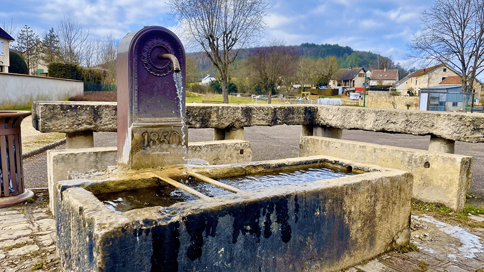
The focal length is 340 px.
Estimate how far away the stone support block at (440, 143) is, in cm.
467.2
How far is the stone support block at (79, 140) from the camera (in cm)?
430.9
